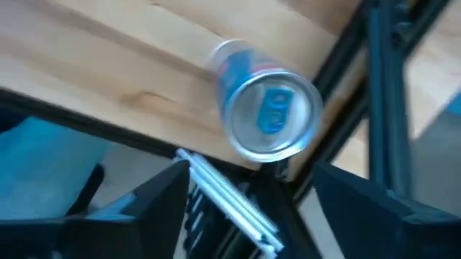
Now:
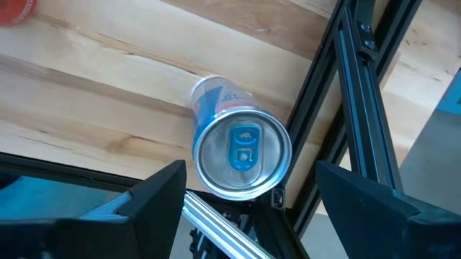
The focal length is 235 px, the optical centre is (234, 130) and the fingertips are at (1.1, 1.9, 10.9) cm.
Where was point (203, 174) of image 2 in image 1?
[232, 133]
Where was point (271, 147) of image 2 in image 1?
[300, 114]
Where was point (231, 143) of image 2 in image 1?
[263, 105]
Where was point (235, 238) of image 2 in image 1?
[241, 204]
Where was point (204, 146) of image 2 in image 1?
[237, 104]
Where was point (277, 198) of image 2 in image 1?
[281, 170]
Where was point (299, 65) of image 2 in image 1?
[322, 40]
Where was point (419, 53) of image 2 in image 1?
[444, 44]
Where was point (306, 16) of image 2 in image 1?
out of view
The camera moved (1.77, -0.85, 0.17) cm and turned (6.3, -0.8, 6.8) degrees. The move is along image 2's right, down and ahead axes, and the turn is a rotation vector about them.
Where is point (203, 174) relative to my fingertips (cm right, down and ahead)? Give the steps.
In image 1: (232, 133)
Lens distortion: small
Without the rotation = (232, 133) rotated by (-6.3, 0.8, -6.8) degrees = (237, 159)
Disparity in x = 237 - 203 = 34 px
Pixels from centre = 237 - 234 = 3 px
Depth = (focal length * move right - pixels from centre * move ahead) / disparity = (235 * 1.77 - 3 * 0.17) / 34 = (415.95 - 0.51) / 34 = 415.44 / 34 = 12.2 cm
Right of the camera = (x - centre x) * depth / focal length = (203 - 234) * 12.2 / 235 = -1.6 cm
Down from the camera = (y - centre y) * depth / focal length = (174 - 130) * 12.2 / 235 = 2.3 cm
Offset = (right, down, depth) - fingertips = (-1.6, 2.3, 12.2) - (1.1, 1.9, 10.9) = (-2.7, 0.4, 1.3) cm
Between the fingers? maybe
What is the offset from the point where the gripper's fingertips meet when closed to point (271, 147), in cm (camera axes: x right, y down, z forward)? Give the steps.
In image 1: (300, 114)
Lens distortion: small
Without the rotation = (300, 114) rotated by (-6.3, 0.8, -6.8) degrees = (302, 132)
Disparity in x = 302 - 271 = 31 px
Pixels from centre = 302 - 234 = 68 px
Depth = (focal length * move right - pixels from centre * move ahead) / disparity = (235 * 1.77 - 68 * 0.17) / 31 = (415.95 - 11.56) / 31 = 404.39 / 31 = 13.0 cm
Right of the camera = (x - centre x) * depth / focal length = (271 - 234) * 13.0 / 235 = 2.0 cm
Down from the camera = (y - centre y) * depth / focal length = (147 - 130) * 13.0 / 235 = 0.9 cm
Offset = (right, down, depth) - fingertips = (2.0, 0.9, 13.0) - (1.1, 1.9, 10.9) = (0.9, -1.0, 2.1) cm
Between the fingers? no
